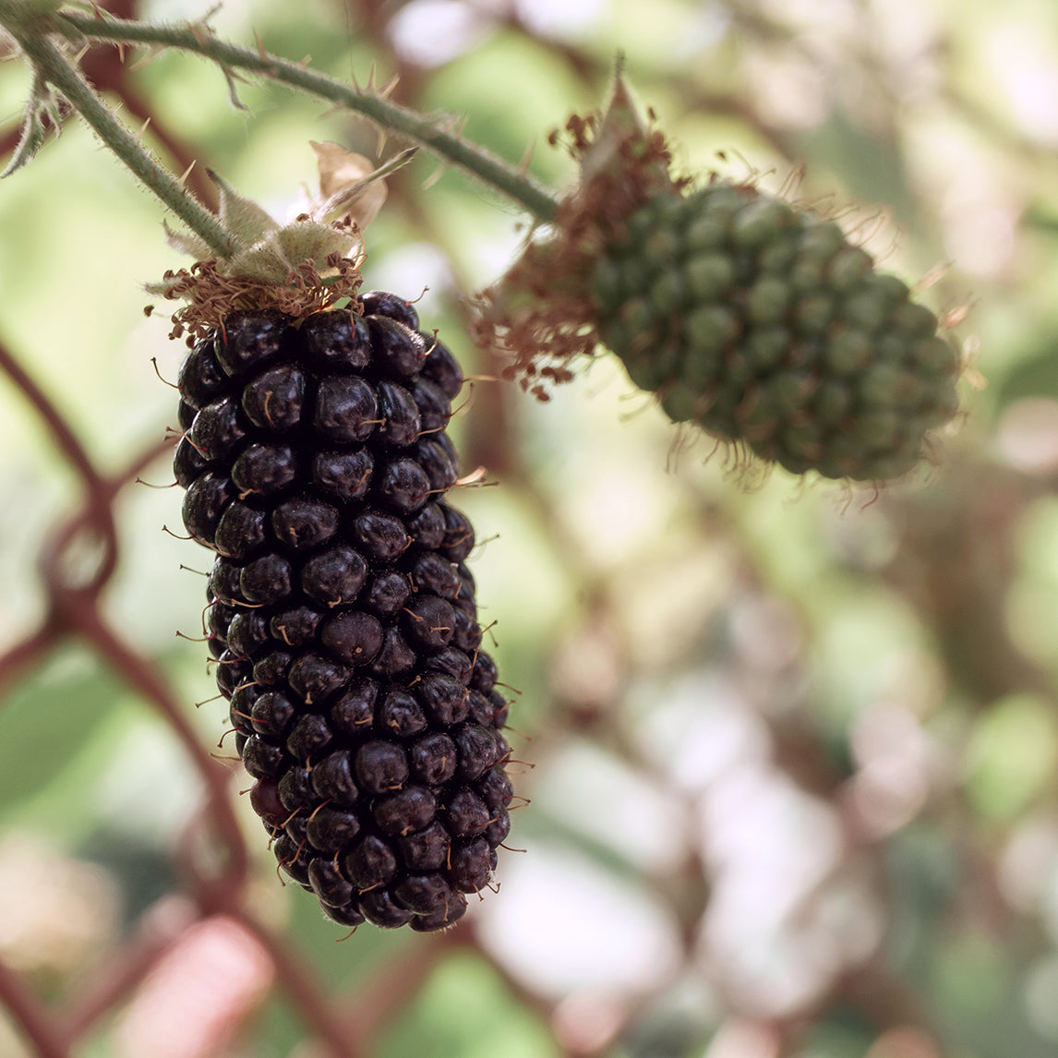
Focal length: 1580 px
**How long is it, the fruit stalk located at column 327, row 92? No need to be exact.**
Estimated 4 centimetres.

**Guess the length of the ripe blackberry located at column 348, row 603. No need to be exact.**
I'd put the ripe blackberry located at column 348, row 603 at 4 centimetres.

